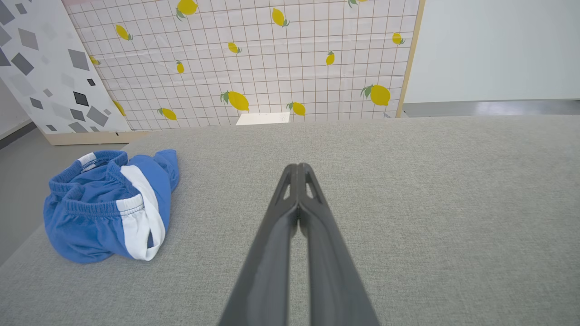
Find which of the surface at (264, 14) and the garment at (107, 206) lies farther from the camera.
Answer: Probably the surface at (264, 14).
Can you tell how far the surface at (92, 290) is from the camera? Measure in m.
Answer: I'd say 0.21 m.
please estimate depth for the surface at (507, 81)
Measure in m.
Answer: Its depth is about 1.00 m.
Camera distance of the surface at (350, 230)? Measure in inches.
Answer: Around 9 in.
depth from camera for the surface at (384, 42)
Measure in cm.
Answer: 79 cm, roughly.
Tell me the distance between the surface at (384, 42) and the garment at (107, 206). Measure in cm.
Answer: roughly 90 cm
